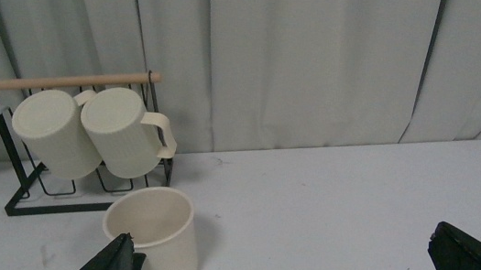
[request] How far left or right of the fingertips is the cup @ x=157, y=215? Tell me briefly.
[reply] 10.5 centimeters left, more or less.
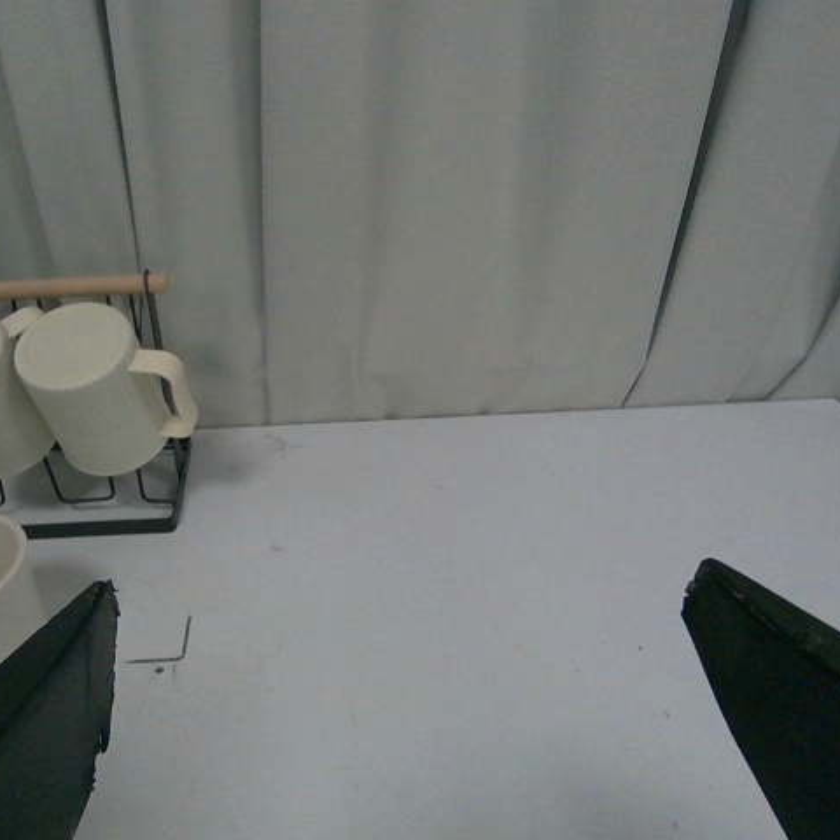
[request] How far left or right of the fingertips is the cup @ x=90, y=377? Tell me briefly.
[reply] 14.6 centimeters left, more or less.
